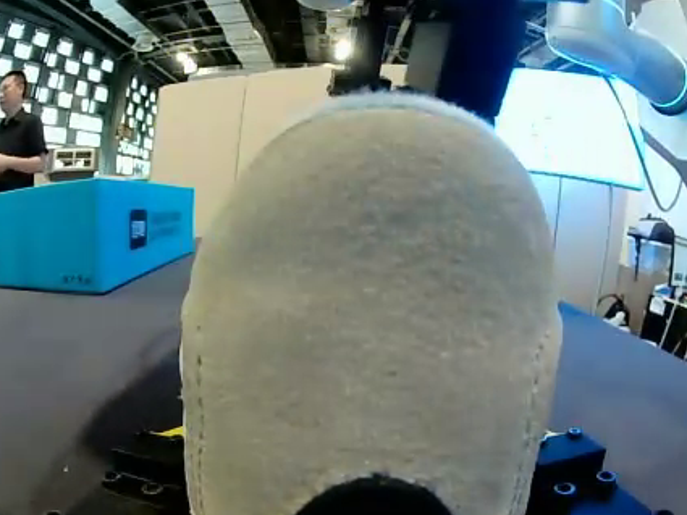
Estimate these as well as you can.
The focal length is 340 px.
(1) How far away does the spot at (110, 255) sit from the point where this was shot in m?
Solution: 0.36 meters
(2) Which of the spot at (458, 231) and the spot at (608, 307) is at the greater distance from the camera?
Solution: the spot at (608, 307)
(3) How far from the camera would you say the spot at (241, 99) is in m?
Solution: 2.29 meters
